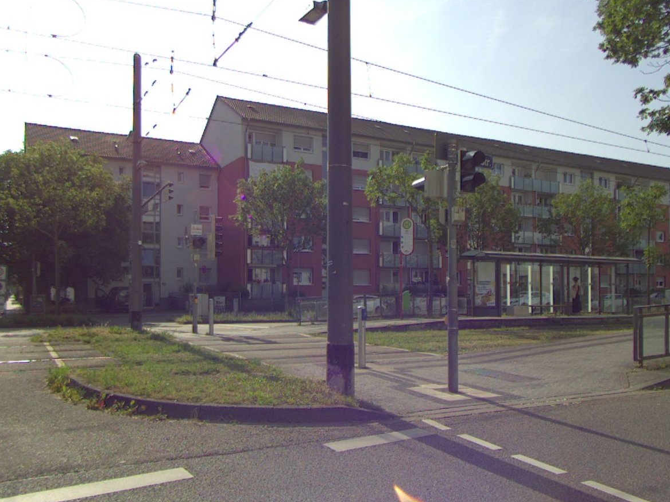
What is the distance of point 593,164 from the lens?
65643mm

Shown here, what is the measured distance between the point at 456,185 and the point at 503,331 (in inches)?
389

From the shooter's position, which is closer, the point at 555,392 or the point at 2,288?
the point at 555,392

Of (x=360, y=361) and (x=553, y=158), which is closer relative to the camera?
(x=360, y=361)

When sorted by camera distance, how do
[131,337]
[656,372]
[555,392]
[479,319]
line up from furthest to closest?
[479,319], [131,337], [656,372], [555,392]

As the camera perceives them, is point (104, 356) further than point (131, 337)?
No

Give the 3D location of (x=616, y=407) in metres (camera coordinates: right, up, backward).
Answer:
(3.40, -1.84, -7.11)

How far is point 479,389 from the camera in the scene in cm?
806

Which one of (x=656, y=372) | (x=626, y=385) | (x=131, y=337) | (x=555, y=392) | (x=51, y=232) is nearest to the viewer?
(x=555, y=392)

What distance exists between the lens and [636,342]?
973 cm

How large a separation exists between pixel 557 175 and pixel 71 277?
49.9 meters

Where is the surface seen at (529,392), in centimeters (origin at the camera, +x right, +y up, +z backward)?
(265, -187, -792)

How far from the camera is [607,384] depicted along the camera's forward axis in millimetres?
8439

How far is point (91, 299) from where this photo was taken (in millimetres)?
42618

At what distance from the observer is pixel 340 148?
22.9ft

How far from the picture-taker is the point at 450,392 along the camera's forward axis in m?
7.72

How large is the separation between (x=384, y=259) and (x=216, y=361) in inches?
1635

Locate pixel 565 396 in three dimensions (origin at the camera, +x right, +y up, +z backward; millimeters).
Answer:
(3034, -1857, -7706)

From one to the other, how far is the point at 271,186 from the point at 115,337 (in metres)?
17.8

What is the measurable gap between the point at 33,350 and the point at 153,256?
3779 centimetres

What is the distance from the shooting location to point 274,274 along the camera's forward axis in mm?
45221

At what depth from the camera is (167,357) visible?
33.5 feet

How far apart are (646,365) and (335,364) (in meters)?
5.75
